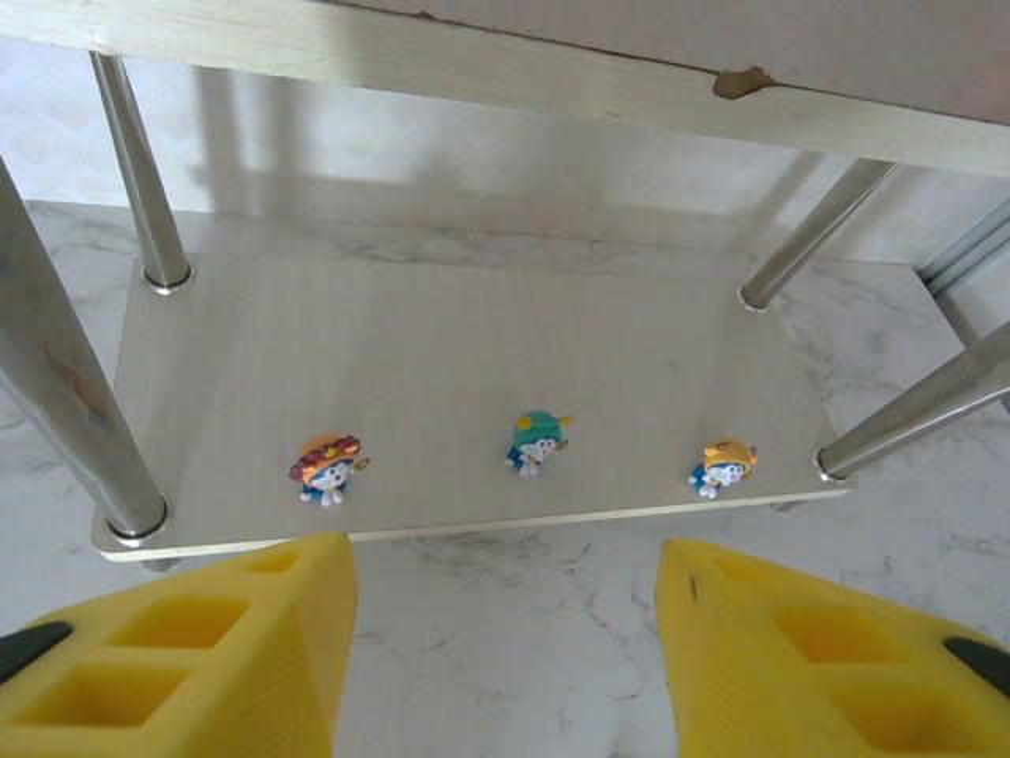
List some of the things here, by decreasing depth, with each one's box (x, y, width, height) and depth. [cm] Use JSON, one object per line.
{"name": "toy figurine with yellow hat", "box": [688, 437, 70, 62], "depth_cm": 39.0}
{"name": "toy figurine with green hat", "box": [503, 411, 68, 66], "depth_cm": 35.9}
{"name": "toy figurine with yellow hat", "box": [289, 434, 82, 73], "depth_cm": 31.3}

